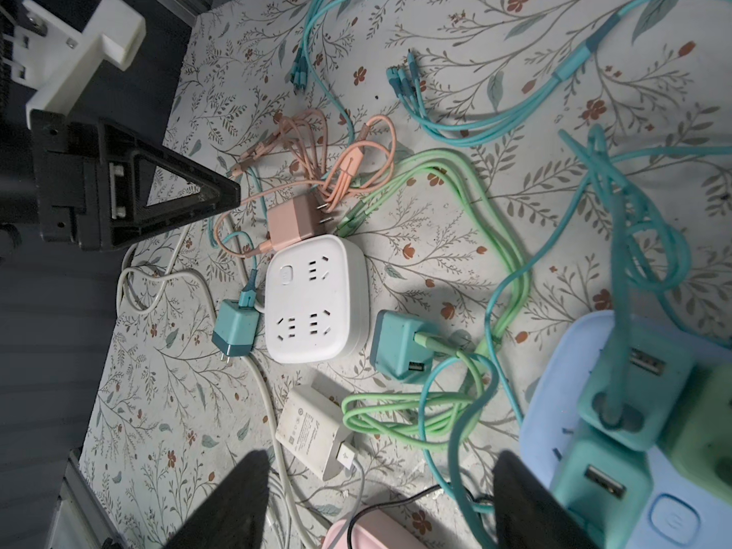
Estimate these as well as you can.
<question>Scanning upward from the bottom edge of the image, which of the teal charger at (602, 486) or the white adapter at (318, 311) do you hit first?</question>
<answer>the teal charger</answer>
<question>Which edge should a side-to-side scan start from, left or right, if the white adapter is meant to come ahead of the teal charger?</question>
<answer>left</answer>
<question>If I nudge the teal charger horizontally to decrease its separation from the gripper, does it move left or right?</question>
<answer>left</answer>
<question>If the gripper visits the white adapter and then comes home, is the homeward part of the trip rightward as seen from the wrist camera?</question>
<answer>yes</answer>
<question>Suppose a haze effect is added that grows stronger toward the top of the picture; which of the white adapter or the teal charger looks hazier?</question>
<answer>the white adapter</answer>
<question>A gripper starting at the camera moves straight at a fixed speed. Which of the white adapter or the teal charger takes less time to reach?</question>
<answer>the teal charger</answer>
